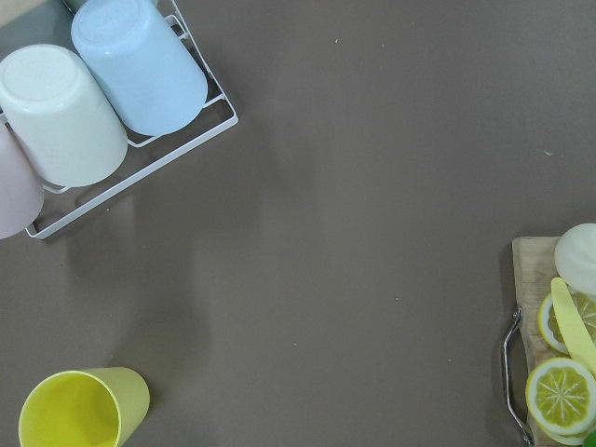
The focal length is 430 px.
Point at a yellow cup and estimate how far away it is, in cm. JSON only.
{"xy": [86, 407], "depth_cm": 37.9}
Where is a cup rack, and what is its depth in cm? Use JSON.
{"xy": [147, 154], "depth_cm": 42.9}
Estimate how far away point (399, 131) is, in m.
0.421
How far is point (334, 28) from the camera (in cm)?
44.2
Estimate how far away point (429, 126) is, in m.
0.420
